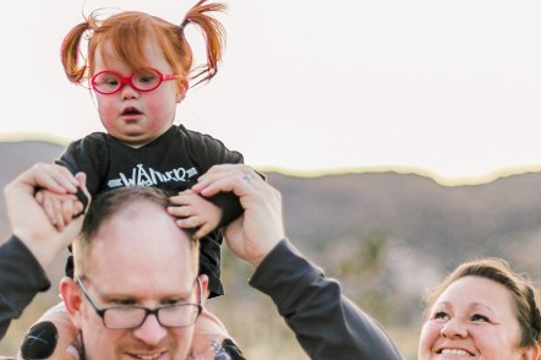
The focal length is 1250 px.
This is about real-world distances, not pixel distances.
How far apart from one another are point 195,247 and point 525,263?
64.5m

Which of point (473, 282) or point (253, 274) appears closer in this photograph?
point (253, 274)

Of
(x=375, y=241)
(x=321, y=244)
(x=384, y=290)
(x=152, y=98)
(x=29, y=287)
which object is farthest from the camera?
(x=321, y=244)

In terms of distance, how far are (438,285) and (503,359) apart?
71 centimetres

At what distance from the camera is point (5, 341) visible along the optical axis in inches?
1023

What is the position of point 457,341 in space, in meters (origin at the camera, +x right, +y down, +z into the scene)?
(0.70, 0.61, 4.77)

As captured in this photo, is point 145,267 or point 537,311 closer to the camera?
point 145,267

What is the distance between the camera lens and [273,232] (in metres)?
3.70

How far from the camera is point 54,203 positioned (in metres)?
3.56

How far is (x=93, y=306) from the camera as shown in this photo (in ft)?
11.9

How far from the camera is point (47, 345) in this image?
3796 mm

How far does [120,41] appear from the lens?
4.56 m

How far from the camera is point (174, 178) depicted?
445 cm

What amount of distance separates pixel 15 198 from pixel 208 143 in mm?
1158

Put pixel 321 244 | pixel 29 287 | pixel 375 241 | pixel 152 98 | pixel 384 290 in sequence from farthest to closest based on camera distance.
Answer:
pixel 321 244 > pixel 384 290 > pixel 375 241 > pixel 152 98 > pixel 29 287

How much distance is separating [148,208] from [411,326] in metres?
47.1

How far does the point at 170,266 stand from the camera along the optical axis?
3.61 m

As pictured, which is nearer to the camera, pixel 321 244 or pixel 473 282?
pixel 473 282

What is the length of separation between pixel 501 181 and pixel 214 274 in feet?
255

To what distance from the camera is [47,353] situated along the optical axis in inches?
149

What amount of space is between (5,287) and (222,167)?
0.82m

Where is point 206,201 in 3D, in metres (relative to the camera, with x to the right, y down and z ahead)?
(-0.19, 0.06, 3.73)

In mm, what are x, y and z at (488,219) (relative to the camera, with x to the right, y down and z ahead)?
(13145, 2397, 76259)
